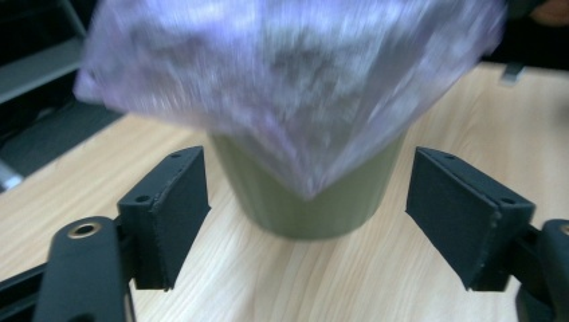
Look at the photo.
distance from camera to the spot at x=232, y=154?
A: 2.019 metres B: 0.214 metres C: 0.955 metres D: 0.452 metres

B

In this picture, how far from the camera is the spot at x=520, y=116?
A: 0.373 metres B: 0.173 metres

A

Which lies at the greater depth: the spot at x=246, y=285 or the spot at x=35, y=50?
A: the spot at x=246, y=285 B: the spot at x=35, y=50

B

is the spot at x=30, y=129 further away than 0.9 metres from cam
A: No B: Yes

B

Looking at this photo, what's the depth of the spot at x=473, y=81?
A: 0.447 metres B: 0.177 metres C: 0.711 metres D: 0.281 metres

A

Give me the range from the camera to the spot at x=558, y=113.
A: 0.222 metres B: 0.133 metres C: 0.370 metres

C

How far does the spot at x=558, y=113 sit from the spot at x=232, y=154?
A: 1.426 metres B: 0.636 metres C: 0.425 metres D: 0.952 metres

C

